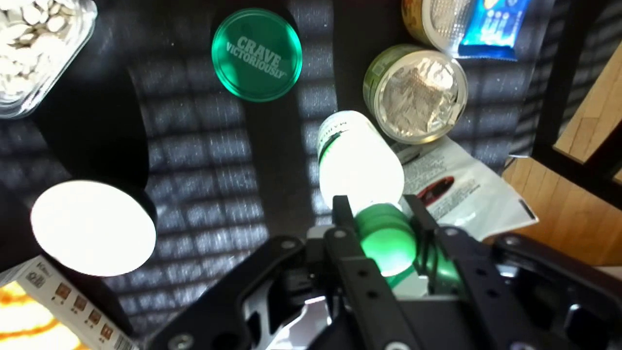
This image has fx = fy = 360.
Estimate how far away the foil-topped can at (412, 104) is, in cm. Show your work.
Actual span ≈ 8.6 cm
Opposite edges: (404, 143), (424, 49)
Span in the image = sqrt((424 - 404)^2 + (143 - 49)^2) = 96 px
Distance from the camera = focal length * actual span / span in the image = 360 * 8.6 / 96 = 32.2 cm
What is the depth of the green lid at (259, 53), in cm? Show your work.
Actual span ≈ 8.8 cm
Opposite edges: (211, 53), (302, 53)
Span in the image = 302 - 211 = 91 px
Distance from the camera = focal length * actual span / span in the image = 360 * 8.8 / 91 = 34.8 cm
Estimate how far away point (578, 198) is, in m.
1.474
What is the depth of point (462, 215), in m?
0.268
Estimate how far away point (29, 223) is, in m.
0.433
